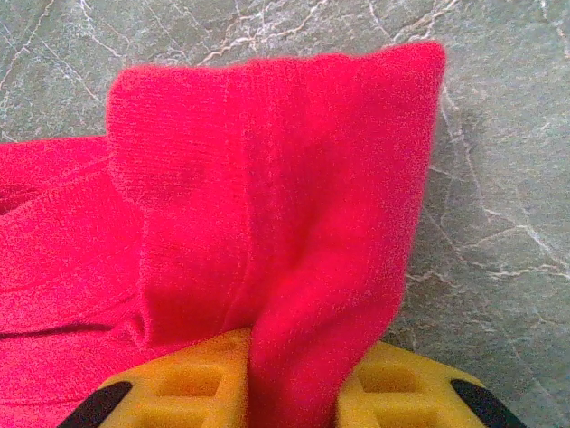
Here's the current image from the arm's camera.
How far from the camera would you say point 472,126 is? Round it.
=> 8 cm
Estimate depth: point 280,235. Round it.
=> 8 cm
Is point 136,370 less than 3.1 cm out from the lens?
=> No
